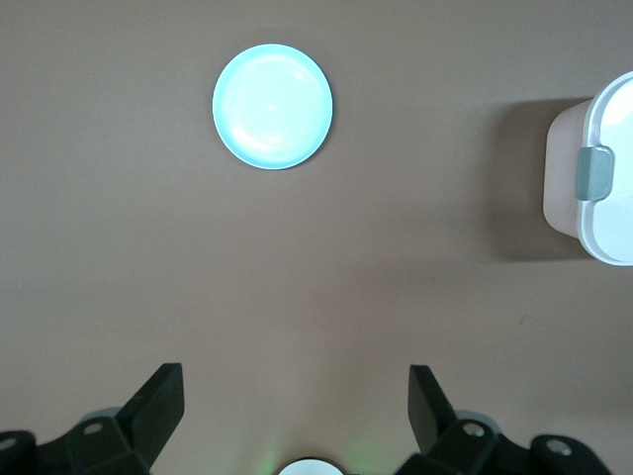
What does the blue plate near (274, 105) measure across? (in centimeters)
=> The blue plate near (274, 105) is approximately 18.6 centimeters in width.
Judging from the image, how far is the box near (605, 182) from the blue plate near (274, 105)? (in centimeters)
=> The blue plate near (274, 105) lies at a distance from the box near (605, 182) of about 46.4 centimeters.
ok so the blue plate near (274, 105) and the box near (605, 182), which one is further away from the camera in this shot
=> Measured from the camera, the farther of the blue plate near (274, 105) and the box near (605, 182) is the blue plate.
